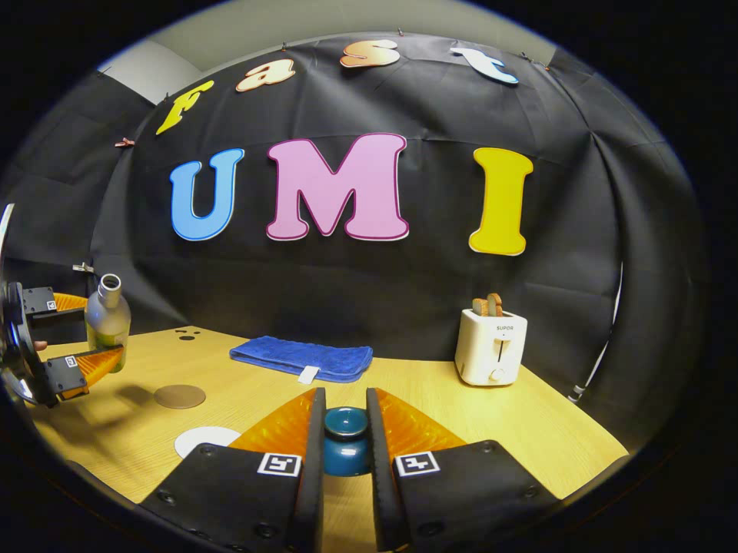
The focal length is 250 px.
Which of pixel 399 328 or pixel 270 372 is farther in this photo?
pixel 399 328

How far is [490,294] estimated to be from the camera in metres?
0.574

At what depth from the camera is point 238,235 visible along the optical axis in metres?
0.717

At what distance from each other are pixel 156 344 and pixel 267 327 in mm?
430

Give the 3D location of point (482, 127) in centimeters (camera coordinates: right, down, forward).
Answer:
(34.5, -49.4, 54.4)

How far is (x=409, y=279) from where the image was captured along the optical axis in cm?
66.7

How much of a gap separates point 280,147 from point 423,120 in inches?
17.94

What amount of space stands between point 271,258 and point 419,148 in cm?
57.2

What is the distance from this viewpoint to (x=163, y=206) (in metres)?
0.734

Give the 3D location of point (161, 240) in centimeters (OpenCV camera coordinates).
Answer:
(-85.4, -18.1, 75.7)

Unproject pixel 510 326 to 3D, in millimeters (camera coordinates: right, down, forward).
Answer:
(286, 110, 429)

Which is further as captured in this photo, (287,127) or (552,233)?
(287,127)

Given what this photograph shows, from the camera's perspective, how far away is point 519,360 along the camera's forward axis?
1.409 ft

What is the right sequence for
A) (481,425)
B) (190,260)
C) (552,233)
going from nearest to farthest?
(481,425) < (552,233) < (190,260)

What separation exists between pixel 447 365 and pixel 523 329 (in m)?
0.282

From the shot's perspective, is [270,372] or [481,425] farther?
[270,372]

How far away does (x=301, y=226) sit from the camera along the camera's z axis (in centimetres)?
68.5

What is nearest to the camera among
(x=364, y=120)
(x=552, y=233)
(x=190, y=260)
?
(x=552, y=233)

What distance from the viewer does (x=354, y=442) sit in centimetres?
8.6

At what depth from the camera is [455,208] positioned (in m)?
0.605

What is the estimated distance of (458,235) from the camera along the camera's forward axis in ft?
2.019

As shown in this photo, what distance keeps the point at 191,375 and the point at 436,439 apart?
0.616 metres

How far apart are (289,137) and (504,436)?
3.295 ft
